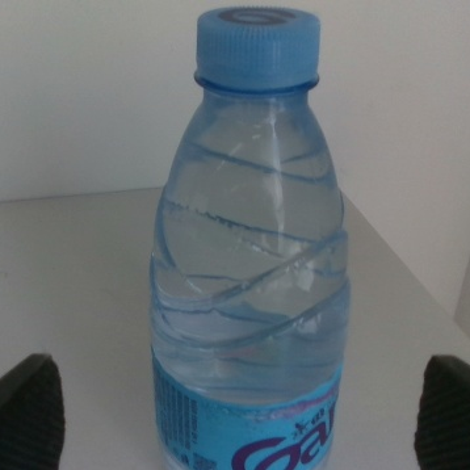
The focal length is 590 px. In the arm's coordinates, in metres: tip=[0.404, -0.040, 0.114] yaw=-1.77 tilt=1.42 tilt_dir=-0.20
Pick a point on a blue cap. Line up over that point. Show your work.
Blue cap: pixel (257, 40)
Where the gripper would land: below the image
Offset right in the image ≈ 0.005 m
Offset up in the image ≈ 0.072 m
Image right, in the arm's axes = (cos(yaw), sin(yaw)) = (cos(-1.77), sin(-1.77)) = (-0.198, -0.980)
Image up, in the arm's axes = (-sin(yaw), cos(yaw)) = (0.980, -0.198)
Move = offset right × image right + offset up × image up = 0.005 × (-0.198, -0.980) + 0.072 × (0.980, -0.198) = (0.070, -0.019) m
Goal = tip + move = (0.404, -0.040) + (0.070, -0.019) = (0.474, -0.059) m
Distance to move = √(0.070² + (-0.019)²) = 0.073 m
Already lined up (within 0.02 m)? 0.073 ≥ 0.02, so no
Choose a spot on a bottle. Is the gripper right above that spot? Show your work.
Bottle: pixel (250, 309)
Where the gripper would land: below the image
Offset right in the image ≈ 0.004 m
Offset up in the image ≈ 0.054 m
Image right, in the arm's axes = (cos(yaw), sin(yaw)) = (cos(-1.77), sin(-1.77)) = (-0.198, -0.980)
Image up, in the arm's axes = (-sin(yaw), cos(yaw)) = (0.980, -0.198)
Move = offset right × image right + offset up × image up = 0.004 × (-0.198, -0.980) + 0.054 × (0.980, -0.198) = (0.052, -0.015) m
Goal = tip + move = (0.404, -0.040) + (0.052, -0.015) = (0.456, -0.055) m
Distance to move = √(0.052² + (-0.015)²) = 0.054 m
Lined up (within 0.02 m)? 0.054 ≥ 0.02, so no
